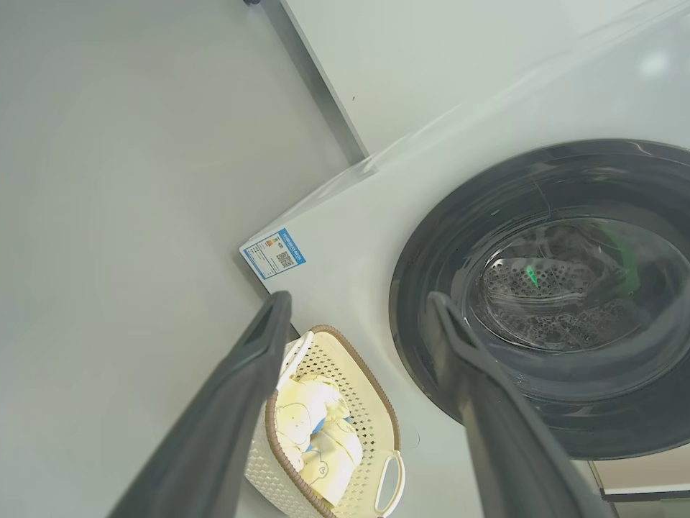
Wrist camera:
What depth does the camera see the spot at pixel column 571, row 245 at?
Roughly 45.6 centimeters

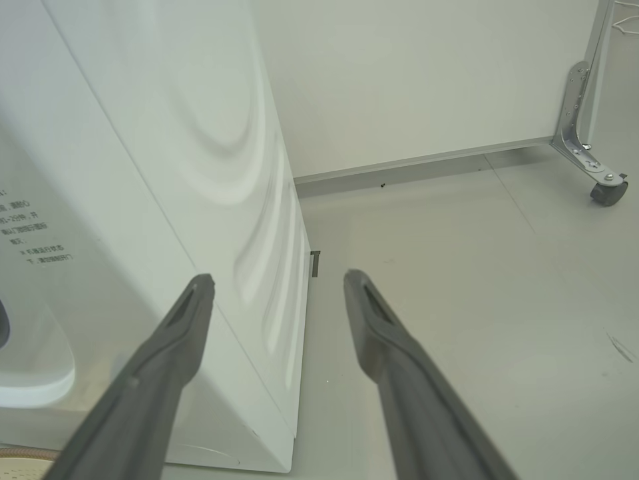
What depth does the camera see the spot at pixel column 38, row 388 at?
Roughly 30.9 centimeters

